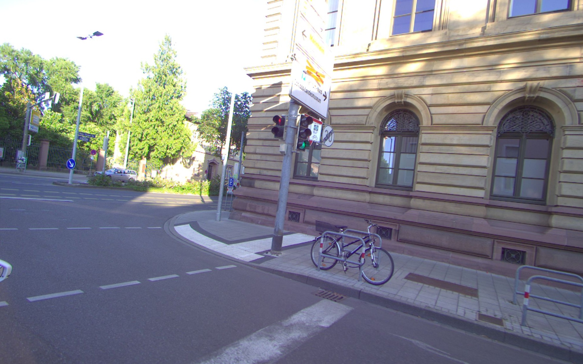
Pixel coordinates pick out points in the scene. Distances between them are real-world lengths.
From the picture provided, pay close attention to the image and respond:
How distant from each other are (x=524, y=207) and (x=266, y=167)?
25.7 feet

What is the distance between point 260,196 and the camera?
11.1m

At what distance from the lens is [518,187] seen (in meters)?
7.82

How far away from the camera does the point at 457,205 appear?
7955 millimetres

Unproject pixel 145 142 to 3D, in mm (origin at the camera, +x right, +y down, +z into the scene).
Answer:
(-18846, -5903, 38301)

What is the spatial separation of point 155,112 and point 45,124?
1172 cm

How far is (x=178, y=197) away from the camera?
21.4 metres

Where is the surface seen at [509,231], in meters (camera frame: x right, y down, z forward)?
(5.21, 0.96, 7.20)

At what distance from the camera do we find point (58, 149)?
32697mm

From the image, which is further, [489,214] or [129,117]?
[129,117]

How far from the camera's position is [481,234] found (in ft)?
24.9

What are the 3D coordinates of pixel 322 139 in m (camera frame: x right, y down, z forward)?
(0.83, -1.33, 8.22)

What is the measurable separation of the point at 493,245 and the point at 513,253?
19.2 inches

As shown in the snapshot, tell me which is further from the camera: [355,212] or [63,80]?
[63,80]

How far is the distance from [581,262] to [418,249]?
10.8 ft

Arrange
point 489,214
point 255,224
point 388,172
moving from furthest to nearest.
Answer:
1. point 255,224
2. point 388,172
3. point 489,214

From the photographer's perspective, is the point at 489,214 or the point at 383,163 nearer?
the point at 489,214

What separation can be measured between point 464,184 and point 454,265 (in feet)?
6.76

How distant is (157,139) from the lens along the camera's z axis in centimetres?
4012

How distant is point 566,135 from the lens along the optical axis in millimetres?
7078

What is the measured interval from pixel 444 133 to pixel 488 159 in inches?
49.3

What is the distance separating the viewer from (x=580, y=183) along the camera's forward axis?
6786 mm

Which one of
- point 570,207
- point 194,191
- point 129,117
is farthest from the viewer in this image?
point 129,117
